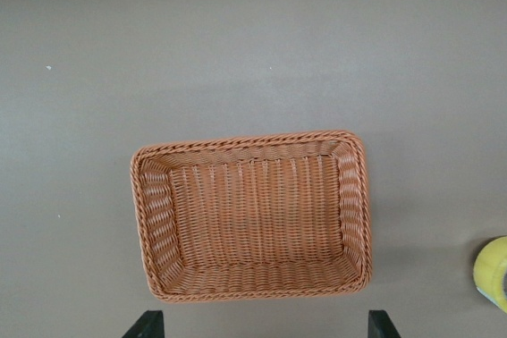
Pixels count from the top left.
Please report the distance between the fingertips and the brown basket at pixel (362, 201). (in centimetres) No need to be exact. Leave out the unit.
35

